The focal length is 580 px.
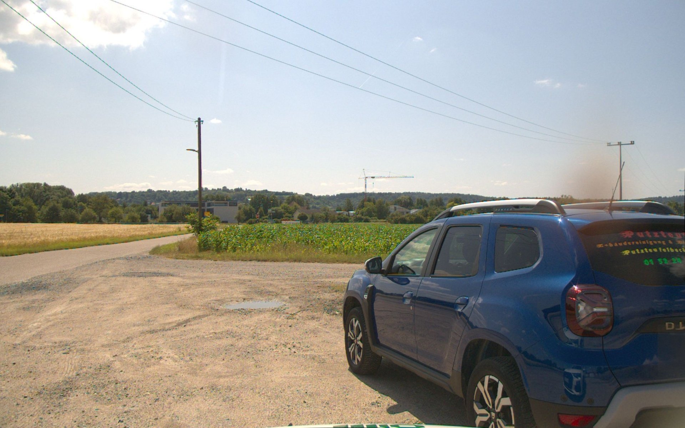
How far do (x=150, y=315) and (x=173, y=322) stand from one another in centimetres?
78

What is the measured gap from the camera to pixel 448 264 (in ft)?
15.8

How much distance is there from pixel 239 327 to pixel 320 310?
1825mm

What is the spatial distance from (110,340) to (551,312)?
621cm

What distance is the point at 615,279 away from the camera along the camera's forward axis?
3154 millimetres

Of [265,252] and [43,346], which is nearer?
[43,346]

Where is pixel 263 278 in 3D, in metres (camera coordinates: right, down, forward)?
(-2.26, 1.74, 15.47)

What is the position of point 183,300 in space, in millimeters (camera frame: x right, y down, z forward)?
(-3201, 1673, 11234)

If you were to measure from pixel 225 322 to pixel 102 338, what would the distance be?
6.17 ft

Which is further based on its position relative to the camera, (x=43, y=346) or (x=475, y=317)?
(x=43, y=346)

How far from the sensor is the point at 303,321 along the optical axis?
903 centimetres

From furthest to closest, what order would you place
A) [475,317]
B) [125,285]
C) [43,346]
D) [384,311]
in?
[125,285] > [43,346] > [384,311] > [475,317]

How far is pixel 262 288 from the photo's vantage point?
1313cm

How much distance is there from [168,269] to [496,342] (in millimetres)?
15423

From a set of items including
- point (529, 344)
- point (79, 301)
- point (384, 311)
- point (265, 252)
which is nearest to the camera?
point (529, 344)

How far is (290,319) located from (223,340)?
1.79 m

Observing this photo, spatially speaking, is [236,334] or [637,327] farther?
[236,334]

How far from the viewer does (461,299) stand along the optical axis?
4155mm

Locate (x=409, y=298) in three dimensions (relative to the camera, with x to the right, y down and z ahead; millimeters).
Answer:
(543, 746, 5112)

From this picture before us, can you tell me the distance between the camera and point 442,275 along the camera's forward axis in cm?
462

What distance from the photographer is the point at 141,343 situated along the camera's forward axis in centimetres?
743

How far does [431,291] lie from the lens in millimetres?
4720

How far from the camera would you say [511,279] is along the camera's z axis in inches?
147
